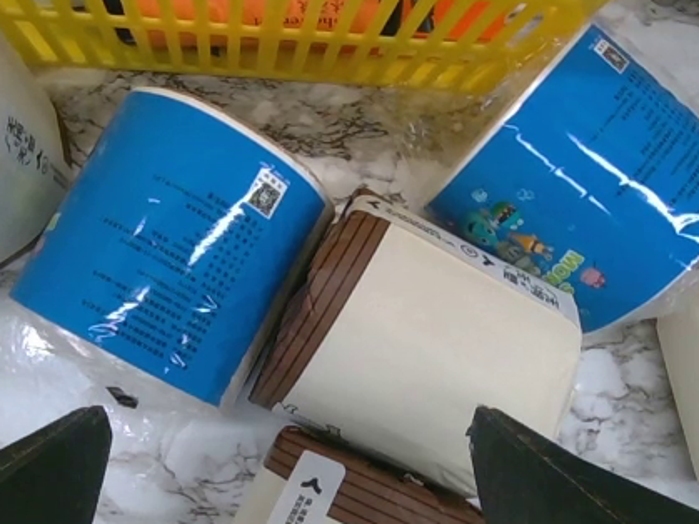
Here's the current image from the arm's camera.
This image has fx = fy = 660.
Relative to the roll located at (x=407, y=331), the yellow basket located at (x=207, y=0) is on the left in the image.
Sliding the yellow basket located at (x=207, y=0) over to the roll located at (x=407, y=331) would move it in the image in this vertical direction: down.
